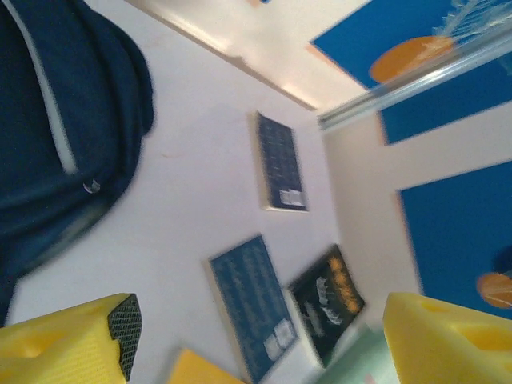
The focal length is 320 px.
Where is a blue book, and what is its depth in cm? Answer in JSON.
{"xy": [246, 287], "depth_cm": 45.5}
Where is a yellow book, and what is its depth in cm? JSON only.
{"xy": [193, 370], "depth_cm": 35.5}
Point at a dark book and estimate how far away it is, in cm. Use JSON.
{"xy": [278, 172], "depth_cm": 59.3}
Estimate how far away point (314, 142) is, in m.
0.76
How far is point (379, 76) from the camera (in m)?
0.71
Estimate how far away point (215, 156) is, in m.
0.50
